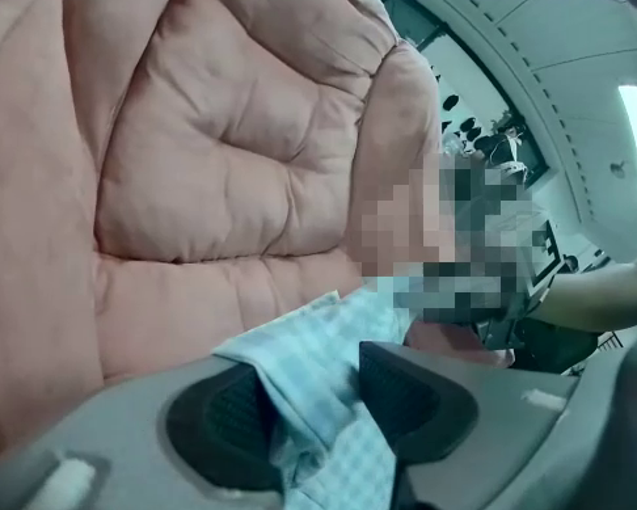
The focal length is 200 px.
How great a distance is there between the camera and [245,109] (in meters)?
0.195

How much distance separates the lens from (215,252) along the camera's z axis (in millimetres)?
224

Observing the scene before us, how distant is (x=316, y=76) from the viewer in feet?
0.799

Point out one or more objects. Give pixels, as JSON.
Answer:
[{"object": "checked garment", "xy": [328, 350]}]

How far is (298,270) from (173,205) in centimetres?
20.1

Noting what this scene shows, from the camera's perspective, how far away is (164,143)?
5.42 inches

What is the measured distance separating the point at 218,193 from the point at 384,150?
0.966 feet

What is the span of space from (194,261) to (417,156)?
398mm

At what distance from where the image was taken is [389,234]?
32.8cm

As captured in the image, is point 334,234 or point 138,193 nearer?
point 138,193

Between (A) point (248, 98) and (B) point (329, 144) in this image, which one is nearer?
(A) point (248, 98)

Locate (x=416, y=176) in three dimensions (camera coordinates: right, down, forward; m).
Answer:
(0.180, -0.144, 0.327)

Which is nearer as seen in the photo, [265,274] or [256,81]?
[256,81]

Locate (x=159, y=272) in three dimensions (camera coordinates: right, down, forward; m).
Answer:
(-0.152, 0.018, 0.159)

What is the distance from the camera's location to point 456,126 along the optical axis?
2146mm

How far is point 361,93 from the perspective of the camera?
11.62 inches

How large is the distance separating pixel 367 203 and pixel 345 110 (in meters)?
0.171

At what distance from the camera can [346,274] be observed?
0.340 metres
